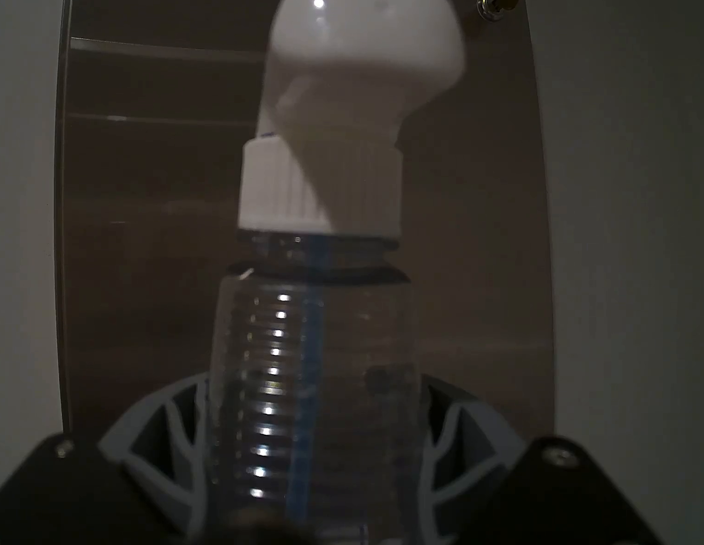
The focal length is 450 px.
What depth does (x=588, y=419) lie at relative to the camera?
0.40 metres

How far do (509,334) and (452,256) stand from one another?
66 mm

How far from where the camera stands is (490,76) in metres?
0.29

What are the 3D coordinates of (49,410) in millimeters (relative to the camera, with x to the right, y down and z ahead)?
(-189, 89, 257)

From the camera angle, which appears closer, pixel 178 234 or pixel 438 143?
pixel 178 234

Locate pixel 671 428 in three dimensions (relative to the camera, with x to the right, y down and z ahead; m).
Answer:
(0.325, 0.160, 0.433)

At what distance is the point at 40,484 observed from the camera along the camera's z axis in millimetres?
67

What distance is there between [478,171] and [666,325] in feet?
0.94

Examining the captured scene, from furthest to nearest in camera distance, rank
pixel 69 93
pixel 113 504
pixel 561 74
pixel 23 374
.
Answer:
pixel 561 74, pixel 23 374, pixel 69 93, pixel 113 504

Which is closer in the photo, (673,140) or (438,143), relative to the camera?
(438,143)

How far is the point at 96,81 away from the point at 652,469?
570 mm

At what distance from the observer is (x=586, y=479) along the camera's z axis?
7.5 cm

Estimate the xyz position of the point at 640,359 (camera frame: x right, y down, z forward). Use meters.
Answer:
(0.272, 0.084, 0.416)

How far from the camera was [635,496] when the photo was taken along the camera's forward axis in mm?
418

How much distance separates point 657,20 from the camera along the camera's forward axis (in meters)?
0.43

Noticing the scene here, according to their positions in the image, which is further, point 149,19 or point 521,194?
point 521,194

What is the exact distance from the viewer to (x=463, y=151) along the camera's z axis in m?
0.29

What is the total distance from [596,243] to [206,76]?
350mm

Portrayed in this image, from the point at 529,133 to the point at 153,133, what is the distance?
244 millimetres

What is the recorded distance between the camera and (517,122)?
302mm

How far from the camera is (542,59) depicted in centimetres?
37.9

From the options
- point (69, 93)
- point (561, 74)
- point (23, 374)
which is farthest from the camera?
point (561, 74)

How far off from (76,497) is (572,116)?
440 mm
